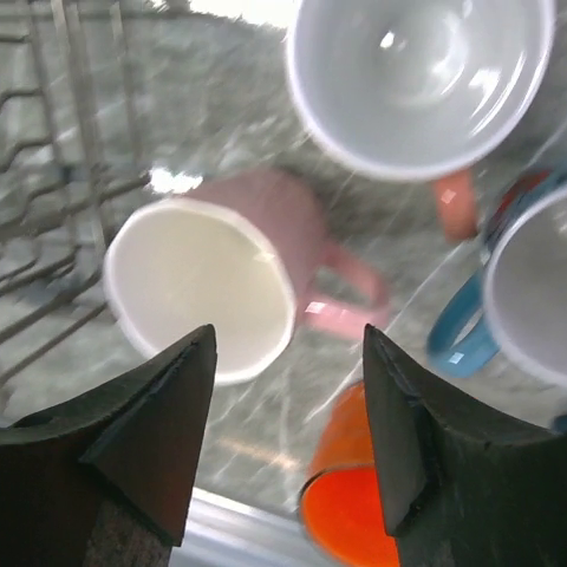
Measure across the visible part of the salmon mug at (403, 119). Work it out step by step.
True span ≈ 7.0 cm
Edge pixels: (302, 119), (520, 119)
Span in the image = 520 - 302 = 218 px
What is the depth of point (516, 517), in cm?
4.6
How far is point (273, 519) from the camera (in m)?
0.403
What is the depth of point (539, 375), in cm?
17.7
